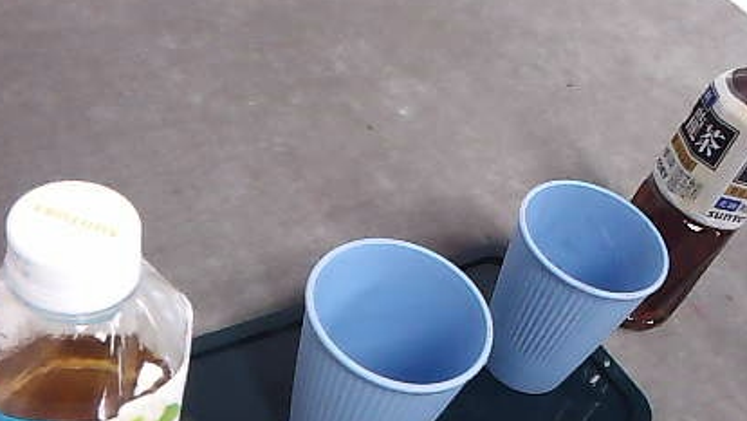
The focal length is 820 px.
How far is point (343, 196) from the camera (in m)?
0.556
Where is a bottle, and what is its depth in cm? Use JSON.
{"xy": [65, 355], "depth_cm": 20.8}
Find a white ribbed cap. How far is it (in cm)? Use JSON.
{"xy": [73, 230], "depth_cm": 19.7}
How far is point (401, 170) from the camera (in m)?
0.595
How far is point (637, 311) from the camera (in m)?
0.545
